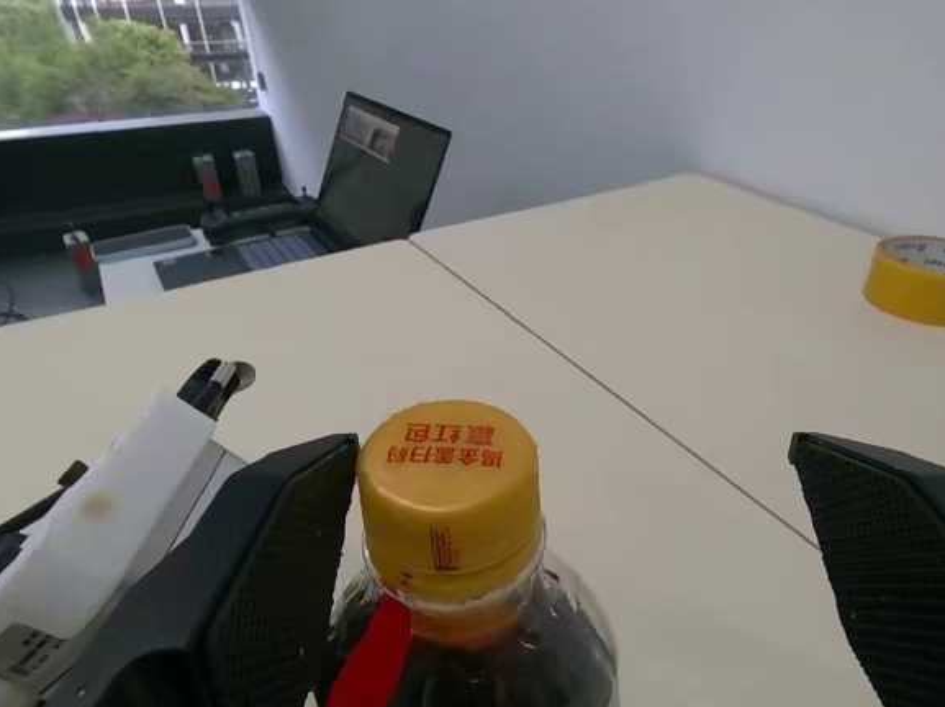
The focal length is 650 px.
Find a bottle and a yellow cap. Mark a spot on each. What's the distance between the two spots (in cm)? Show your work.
Bottle: at (469, 670), depth ≈ 10.6 cm
Yellow cap: at (449, 467), depth ≈ 9.3 cm
Gap in the image plane ≈ 3.5 cm
Depth gap = 10.6 - 9.3 = 1.3 cm
Distance = sqrt(gap in the image plane^2 + depth gap^2) = sqrt(3.5^2 + 1.3^2) = 3.7 cm
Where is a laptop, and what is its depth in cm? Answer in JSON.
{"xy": [388, 154], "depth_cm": 93.2}
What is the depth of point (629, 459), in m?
0.359
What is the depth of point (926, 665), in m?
0.071
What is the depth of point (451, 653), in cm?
10.5
